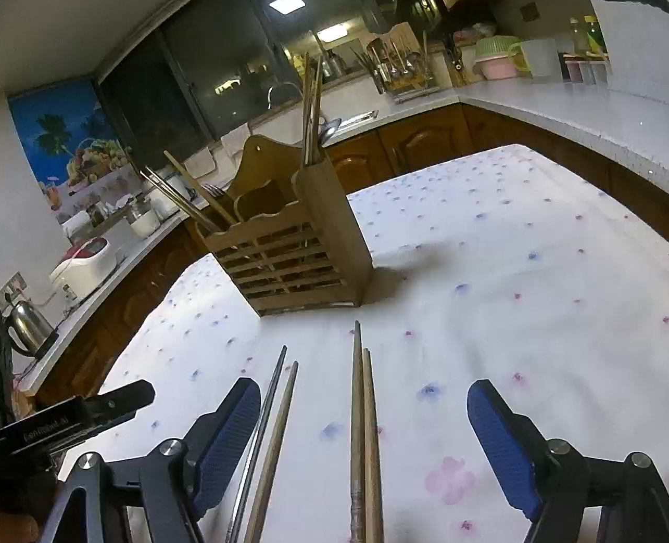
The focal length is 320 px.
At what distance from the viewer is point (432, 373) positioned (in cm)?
20.3

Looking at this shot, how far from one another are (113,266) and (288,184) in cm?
125.8

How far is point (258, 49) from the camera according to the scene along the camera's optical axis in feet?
5.355

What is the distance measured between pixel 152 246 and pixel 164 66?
4.833 ft

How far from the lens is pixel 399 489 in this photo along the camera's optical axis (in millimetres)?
146

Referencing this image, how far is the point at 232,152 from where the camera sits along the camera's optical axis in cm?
183.2

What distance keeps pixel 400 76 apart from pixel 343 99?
1.223 feet

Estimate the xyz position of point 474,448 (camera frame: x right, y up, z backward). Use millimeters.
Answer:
(76, -97, -145)

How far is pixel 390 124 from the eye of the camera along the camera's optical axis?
45.84 inches

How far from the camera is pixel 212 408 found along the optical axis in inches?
10.80

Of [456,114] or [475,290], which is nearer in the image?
[475,290]

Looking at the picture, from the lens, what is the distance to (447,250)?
31.5 cm

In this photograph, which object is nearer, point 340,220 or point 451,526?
point 451,526

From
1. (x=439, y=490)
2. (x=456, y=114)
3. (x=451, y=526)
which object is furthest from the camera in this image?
(x=456, y=114)

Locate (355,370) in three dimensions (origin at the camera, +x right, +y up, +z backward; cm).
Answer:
(1.6, -7.6, -23.9)

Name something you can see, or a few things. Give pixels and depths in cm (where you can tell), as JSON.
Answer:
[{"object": "dish rack", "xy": [402, 69], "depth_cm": 130.3}, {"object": "metal chopstick", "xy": [264, 418]}, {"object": "rice cooker", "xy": [85, 264]}, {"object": "kettle", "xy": [30, 324]}, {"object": "holder", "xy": [298, 262], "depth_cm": 30.7}, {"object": "white counter", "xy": [616, 111]}]

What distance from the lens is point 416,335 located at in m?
0.240

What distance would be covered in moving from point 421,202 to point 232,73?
1938 mm
